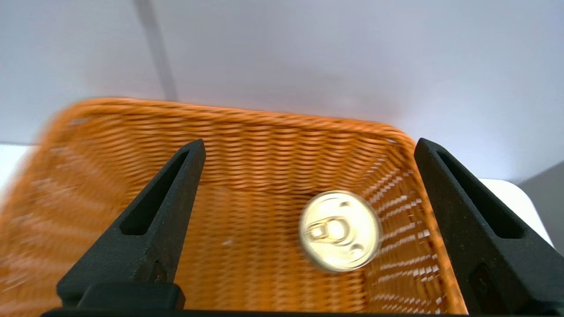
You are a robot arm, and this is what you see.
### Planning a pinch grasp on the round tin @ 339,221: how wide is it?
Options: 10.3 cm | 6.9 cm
6.9 cm

